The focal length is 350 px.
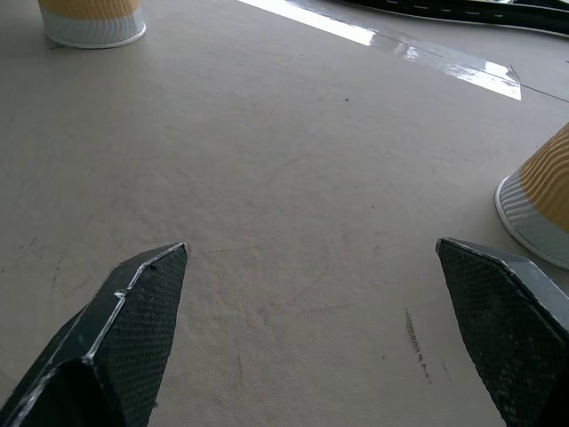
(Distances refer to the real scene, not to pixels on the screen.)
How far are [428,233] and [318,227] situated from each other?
0.06 m

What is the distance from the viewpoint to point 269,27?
1.046 ft

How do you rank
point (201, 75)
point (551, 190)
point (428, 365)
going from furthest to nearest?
point (201, 75) > point (551, 190) > point (428, 365)

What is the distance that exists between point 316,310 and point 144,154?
0.13m

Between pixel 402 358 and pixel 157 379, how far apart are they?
0.10 meters

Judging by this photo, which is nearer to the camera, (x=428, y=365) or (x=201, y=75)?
(x=428, y=365)

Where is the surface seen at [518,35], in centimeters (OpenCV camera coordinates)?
(26.2, -19.3, 38.0)

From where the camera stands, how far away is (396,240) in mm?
178

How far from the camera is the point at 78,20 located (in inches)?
9.59

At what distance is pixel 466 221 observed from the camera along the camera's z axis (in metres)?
0.19

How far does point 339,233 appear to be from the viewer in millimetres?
176

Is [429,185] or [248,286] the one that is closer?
[248,286]

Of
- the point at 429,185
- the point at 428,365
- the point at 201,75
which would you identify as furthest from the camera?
the point at 201,75

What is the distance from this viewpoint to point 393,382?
131mm

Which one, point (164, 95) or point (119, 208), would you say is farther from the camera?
point (164, 95)

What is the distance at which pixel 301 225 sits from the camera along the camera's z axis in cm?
17.7

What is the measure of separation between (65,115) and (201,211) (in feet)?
0.37

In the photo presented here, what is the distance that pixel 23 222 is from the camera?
0.524 ft

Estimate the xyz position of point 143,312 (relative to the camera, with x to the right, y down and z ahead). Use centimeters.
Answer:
(-2.8, 2.1, 7.2)

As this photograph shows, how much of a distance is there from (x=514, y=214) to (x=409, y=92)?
130mm

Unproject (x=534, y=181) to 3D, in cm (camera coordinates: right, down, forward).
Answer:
(13.1, -1.5, 17.7)

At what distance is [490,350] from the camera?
0.07 m

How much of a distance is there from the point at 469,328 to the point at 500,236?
0.429ft
